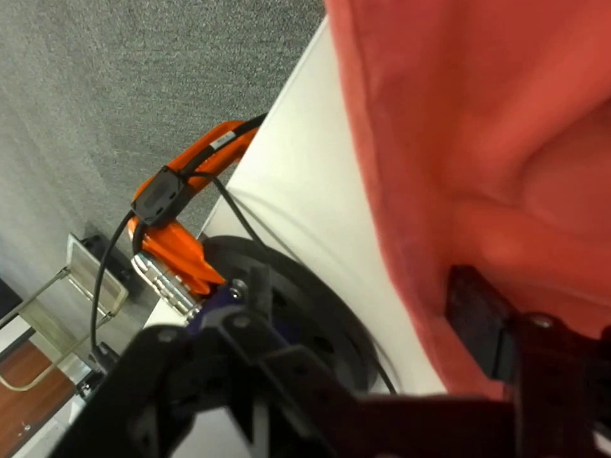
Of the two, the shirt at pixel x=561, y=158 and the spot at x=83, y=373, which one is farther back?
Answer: spot at x=83, y=373
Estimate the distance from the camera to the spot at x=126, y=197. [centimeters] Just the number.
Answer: 213.2
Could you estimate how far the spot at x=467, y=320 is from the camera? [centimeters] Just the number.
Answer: 15.8
